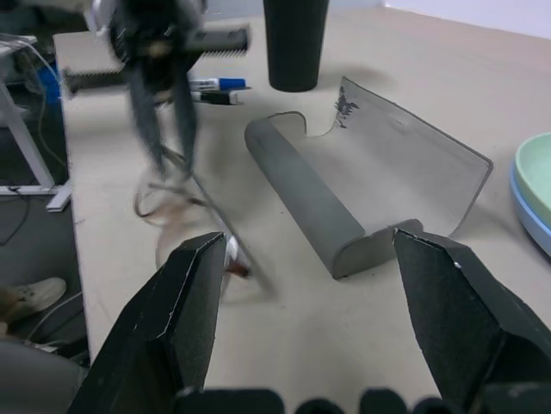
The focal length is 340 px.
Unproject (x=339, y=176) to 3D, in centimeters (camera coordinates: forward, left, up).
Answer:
(24.4, -4.9, 2.2)

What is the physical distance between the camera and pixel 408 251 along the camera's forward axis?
9.6cm

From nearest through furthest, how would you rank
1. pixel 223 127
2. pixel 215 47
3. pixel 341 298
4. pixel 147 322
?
pixel 147 322, pixel 341 298, pixel 215 47, pixel 223 127

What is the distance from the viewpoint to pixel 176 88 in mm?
203

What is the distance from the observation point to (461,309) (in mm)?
69

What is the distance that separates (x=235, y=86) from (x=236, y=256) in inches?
9.25

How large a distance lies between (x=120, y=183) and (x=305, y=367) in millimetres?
174

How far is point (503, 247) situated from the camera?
193mm

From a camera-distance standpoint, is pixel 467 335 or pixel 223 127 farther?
pixel 223 127

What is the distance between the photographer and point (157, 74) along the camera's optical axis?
0.666 feet

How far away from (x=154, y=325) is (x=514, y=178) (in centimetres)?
21.5

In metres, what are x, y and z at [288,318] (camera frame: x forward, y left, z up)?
(0.159, -0.008, -0.052)

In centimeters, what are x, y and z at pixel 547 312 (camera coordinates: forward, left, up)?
(16.3, -13.4, -5.1)

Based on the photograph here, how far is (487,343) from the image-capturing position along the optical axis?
6.2 cm

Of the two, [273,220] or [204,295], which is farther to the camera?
[273,220]

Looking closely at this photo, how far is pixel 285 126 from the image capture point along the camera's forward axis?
0.861 feet

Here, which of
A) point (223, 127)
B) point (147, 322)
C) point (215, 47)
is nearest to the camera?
point (147, 322)

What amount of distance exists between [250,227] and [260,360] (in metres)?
0.082

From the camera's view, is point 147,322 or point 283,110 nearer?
point 147,322

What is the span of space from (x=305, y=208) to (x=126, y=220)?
0.360 ft

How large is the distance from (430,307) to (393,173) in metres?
0.171

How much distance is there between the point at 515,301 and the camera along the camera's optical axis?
64 mm

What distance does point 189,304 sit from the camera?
6.9 centimetres
